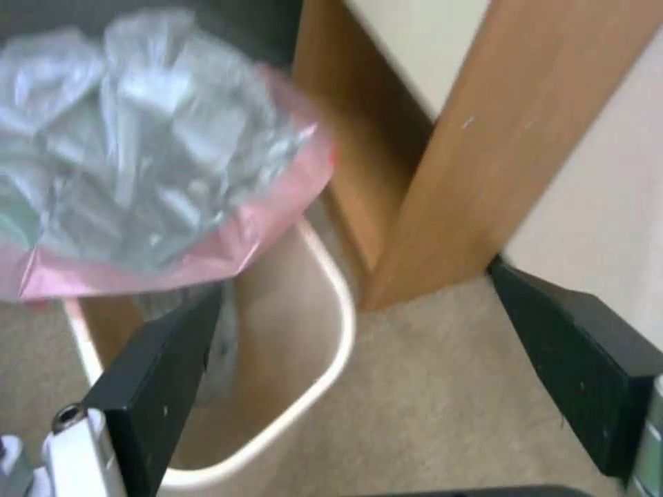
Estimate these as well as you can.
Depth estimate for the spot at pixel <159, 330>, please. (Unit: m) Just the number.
0.093

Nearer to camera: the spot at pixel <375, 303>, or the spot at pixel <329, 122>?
spot at pixel <375, 303>

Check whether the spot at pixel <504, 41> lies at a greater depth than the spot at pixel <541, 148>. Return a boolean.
False

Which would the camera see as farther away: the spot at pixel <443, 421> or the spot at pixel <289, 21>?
spot at pixel <289, 21>

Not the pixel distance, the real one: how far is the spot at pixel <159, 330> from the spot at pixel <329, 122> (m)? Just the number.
0.649

